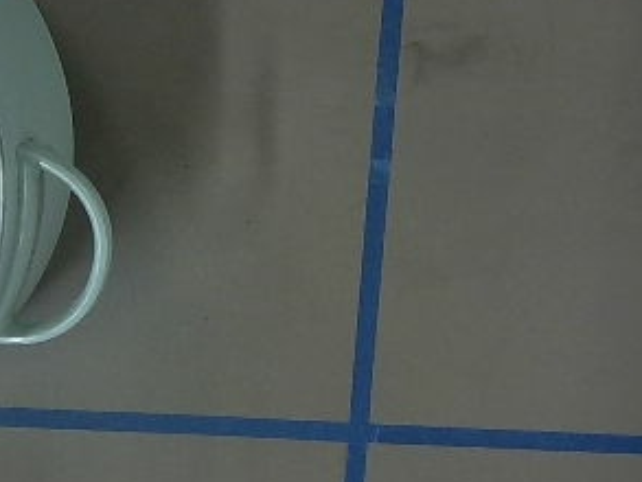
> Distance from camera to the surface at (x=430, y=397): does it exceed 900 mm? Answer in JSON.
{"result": false}
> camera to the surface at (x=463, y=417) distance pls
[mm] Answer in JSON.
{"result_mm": 514}
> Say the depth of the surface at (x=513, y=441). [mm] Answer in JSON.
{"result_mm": 518}
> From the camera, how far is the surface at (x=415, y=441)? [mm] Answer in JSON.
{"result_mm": 515}
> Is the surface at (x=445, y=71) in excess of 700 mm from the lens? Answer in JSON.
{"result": false}
